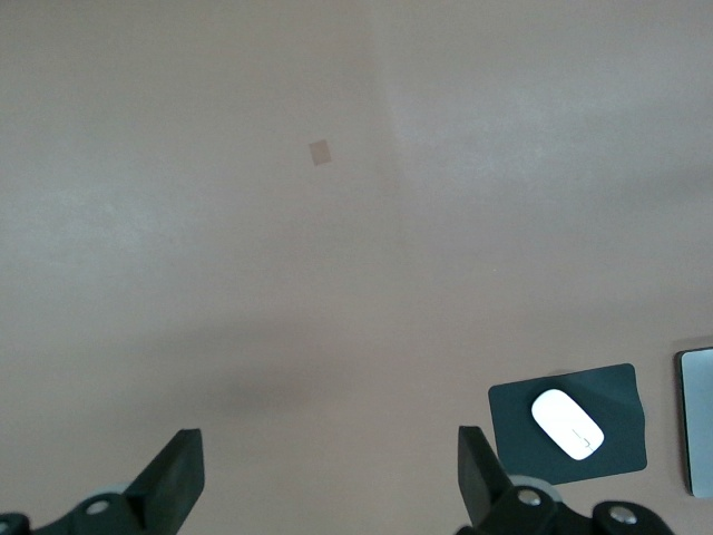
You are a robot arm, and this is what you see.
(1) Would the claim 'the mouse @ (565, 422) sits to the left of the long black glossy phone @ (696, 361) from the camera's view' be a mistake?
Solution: no
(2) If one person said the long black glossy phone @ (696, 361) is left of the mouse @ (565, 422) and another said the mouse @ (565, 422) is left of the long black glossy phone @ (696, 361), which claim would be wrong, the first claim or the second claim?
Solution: the first claim
